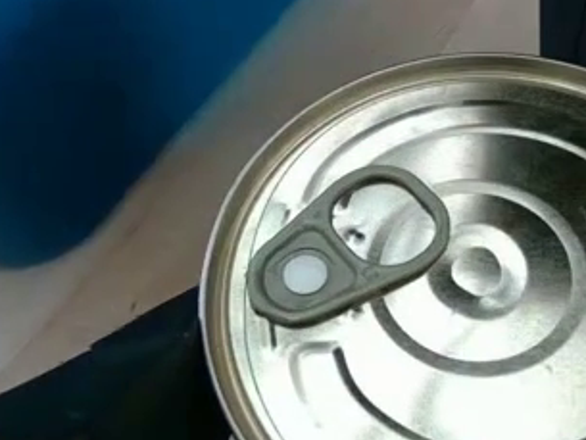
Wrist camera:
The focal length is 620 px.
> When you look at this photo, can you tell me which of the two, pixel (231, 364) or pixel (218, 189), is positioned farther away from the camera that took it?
pixel (218, 189)
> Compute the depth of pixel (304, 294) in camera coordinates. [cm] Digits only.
8
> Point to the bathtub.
Bathtub not visible.
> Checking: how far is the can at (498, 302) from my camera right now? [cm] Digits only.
8
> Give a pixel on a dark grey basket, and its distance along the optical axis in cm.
Not in this picture.
